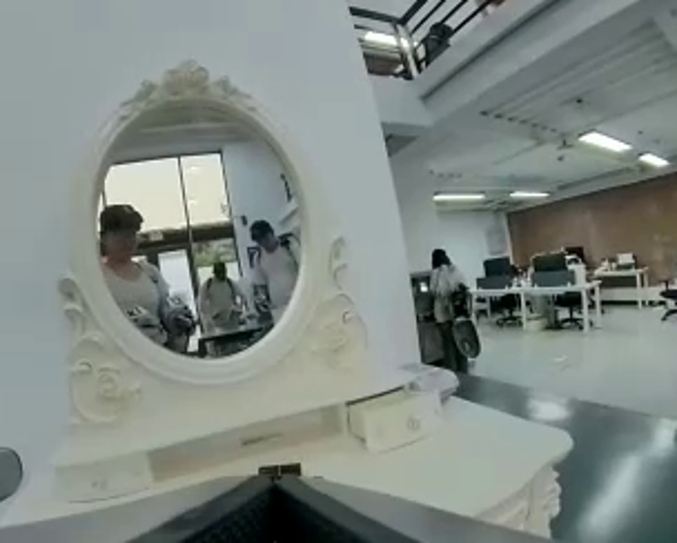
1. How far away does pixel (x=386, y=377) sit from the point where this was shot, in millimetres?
734 millimetres
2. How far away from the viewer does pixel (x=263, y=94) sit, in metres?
0.769 metres
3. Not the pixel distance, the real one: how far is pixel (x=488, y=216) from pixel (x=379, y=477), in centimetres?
547.1 centimetres
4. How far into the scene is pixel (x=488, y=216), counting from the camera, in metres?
5.283 metres
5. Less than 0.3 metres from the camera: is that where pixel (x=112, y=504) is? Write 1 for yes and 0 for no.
0
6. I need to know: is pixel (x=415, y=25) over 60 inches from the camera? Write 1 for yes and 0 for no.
1
